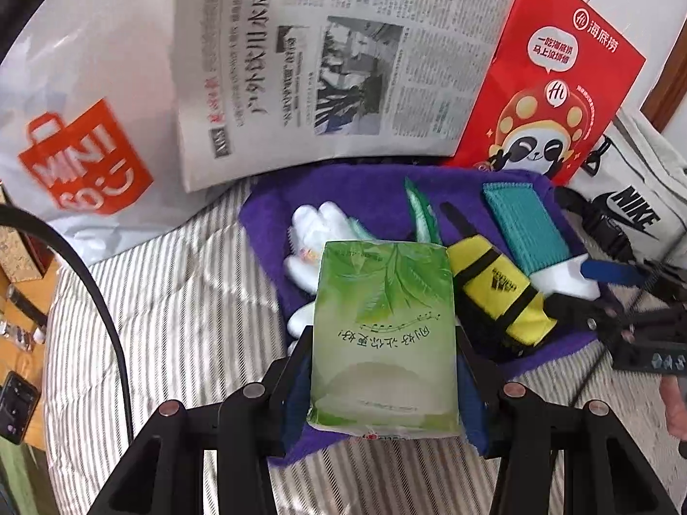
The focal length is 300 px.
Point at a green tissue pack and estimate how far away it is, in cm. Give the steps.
Position in the image: (383, 328)
Opposite edges: (313, 339), (455, 339)
Span in the image = 455 - 313 = 142 px
True span ≈ 4.9 cm
Distance = focal length · true span / span in the image = 300 · 4.9 / 142 = 10.4 cm
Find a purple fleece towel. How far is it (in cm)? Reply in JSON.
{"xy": [370, 192], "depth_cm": 27.9}
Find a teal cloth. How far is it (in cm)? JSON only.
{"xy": [537, 245], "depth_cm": 28.9}
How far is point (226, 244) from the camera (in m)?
0.234
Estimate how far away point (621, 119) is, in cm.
28.9
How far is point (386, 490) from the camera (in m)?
0.154
